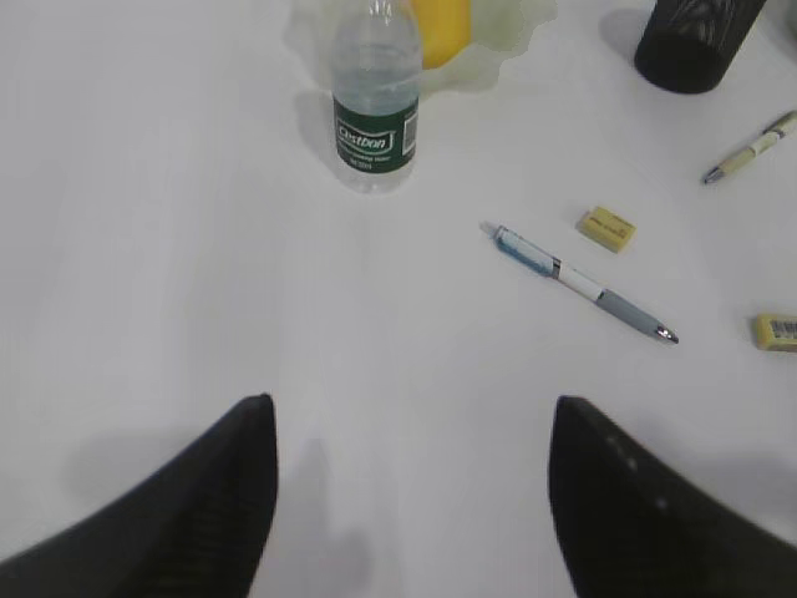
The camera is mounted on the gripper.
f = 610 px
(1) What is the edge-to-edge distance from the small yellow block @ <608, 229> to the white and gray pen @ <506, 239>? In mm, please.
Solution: 35 mm
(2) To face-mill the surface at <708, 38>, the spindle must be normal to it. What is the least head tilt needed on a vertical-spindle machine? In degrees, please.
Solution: 90 degrees
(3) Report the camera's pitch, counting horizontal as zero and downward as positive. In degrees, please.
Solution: 58 degrees
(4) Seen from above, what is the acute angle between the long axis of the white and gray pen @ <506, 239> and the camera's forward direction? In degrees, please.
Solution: 53 degrees
